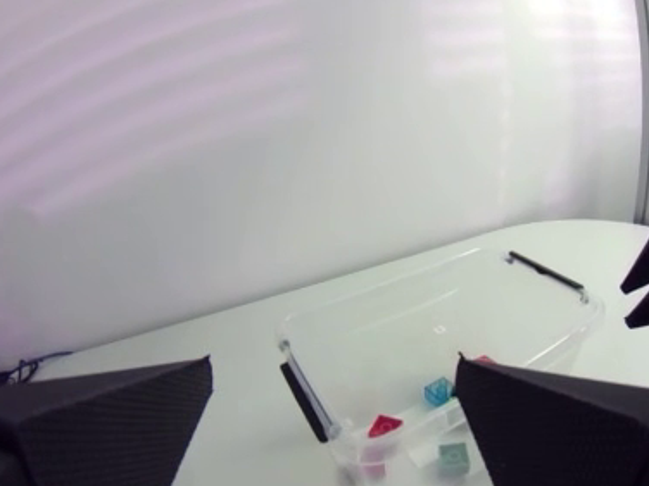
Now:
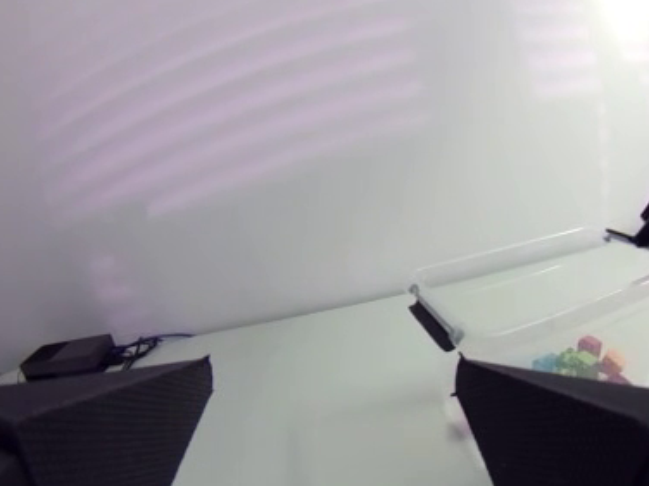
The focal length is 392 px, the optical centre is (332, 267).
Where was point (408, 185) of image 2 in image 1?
[286, 177]
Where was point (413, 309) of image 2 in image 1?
[283, 369]
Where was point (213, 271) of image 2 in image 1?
[84, 282]
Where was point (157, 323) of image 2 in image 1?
[39, 342]
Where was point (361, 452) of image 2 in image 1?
out of view
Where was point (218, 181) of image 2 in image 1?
[80, 185]
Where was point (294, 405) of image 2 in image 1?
hidden
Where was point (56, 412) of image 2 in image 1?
on the gripper
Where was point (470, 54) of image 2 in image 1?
[363, 30]
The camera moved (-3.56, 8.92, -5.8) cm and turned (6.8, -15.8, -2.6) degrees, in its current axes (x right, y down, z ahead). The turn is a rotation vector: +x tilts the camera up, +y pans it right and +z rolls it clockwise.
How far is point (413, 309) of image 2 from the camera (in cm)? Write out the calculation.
In image 1: (283, 369)
Lens distortion: small
Corrected for the turn = (283, 369) rotated by (-6.8, 15.8, 2.6) degrees = (386, 421)
Parallax in y = 421 − 309 = 112 px
Pixels from centre = 421 − 267 = 154 px
Depth = (focal length × move down − pixels from centre × move ahead) ÷ parallax = (392 × 8.92 − 154 × (-5.8)) ÷ 112 = (3496.64 − (-893.2)) ÷ 112 = 4389.84 ÷ 112 = 39.2 cm
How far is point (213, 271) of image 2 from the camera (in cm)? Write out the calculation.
In image 1: (84, 282)
Lens distortion: too large to triangulate
Depth ≈ 82.4 cm
